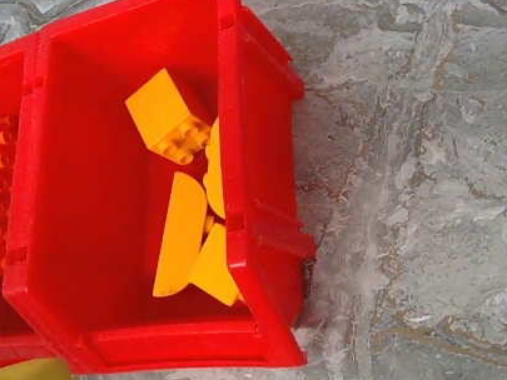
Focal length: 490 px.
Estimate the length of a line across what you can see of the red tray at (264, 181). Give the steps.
Real size ≈ 18.4 cm
Edge pixels: (100, 6), (113, 372)
Size in pixels = sqrt((113 - 100)^2 + (372 - 6)^2) = 366 px
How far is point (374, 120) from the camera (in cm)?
25.8
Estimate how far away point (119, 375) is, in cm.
28.4
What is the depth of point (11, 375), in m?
0.082
